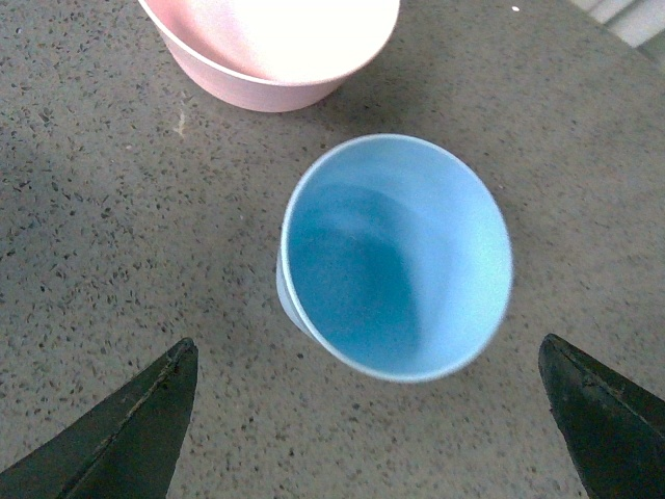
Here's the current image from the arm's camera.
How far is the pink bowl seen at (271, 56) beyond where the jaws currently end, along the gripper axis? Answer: 0.161 metres.
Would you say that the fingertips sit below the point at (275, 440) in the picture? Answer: No.
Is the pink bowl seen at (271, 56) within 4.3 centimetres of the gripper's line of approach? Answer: No.
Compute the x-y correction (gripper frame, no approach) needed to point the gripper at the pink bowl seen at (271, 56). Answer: 0.040 metres left; 0.052 metres up.
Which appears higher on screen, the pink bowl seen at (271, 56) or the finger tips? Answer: The pink bowl seen at (271, 56).
